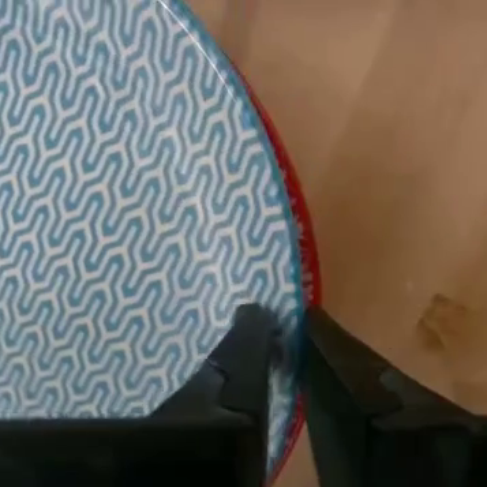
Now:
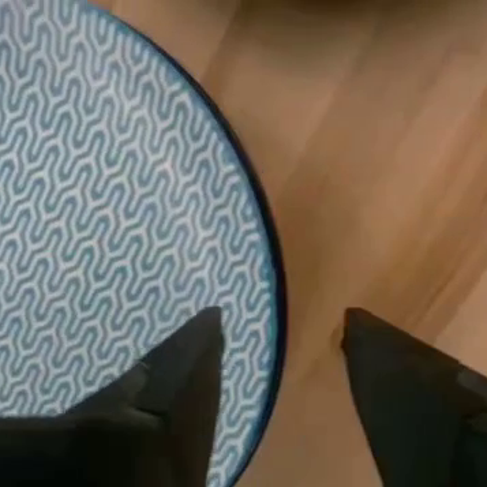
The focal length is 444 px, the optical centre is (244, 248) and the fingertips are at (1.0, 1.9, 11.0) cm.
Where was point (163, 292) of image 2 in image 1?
[165, 289]
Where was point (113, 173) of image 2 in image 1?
[110, 140]
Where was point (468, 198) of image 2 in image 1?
out of view
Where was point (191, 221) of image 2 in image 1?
[201, 202]
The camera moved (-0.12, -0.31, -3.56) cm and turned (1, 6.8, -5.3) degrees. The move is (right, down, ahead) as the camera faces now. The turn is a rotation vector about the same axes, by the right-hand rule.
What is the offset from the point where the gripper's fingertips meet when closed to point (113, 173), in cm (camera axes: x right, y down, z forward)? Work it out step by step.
Same point in image 1: (110, 140)
Lens distortion: small
With the camera's turn undone = (110, 140) rotated by (-1, -6.8, 5.3) degrees = (62, 129)
Shift in x = 62 − 113 = -51 px
Pixels from centre = 62 − 244 = -182 px
Depth = (focal length × move right − pixels from centre × move ahead) / shift = (444 × (-0.12) − (-182) × (-3.56)) / (-51) = (-53.28 − 647.92) / (-51) = -701.2 / (-51) = 13.7 cm
Right of the camera = (x − centre x) × depth / focal length = (113 − 244) × 13.7 / 444 = -4.0 cm
Down from the camera = (y − centre y) × depth / focal length = (173 − 248) × 13.7 / 444 = -2.3 cm
From the fingertips = (right, down, depth) − fingertips = (-4.0, -2.3, 13.7) − (1.0, 1.9, 11.0) = (-5.0, -4.2, 2.7) cm
Would the fingertips close on that exact spot? no
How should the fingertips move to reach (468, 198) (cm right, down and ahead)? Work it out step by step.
Same point in image 1: out of view, so can't triangulate
Depth by eye ≈ 15.4 cm
Right of the camera = (x − centre x) × depth / focal length = (468 − 244) × 15.4 / 444 = 7.8 cm
Down from the camera = (y − centre y) × depth / focal length = (198 − 248) × 15.4 / 444 = -1.7 cm
From the fingertips = (right, down, depth) − fingertips = (7.8, -1.7, 15.4) − (1.0, 1.9, 11.0) = (6.8, -3.6, 4.4) cm
Would the fingertips close on that exact spot? no
